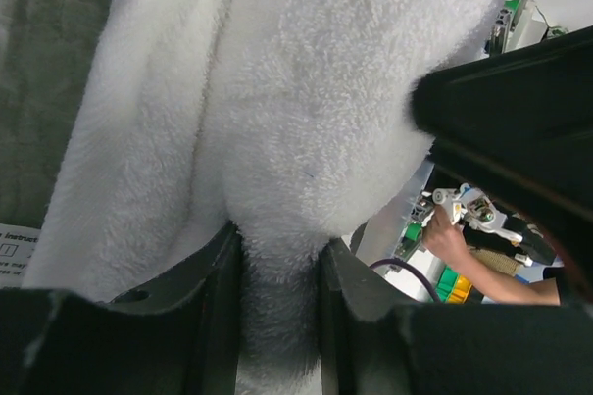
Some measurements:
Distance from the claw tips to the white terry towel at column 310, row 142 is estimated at 4.8 centimetres.
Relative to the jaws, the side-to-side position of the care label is 7.1 centimetres left.
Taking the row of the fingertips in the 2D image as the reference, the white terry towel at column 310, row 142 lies above it.
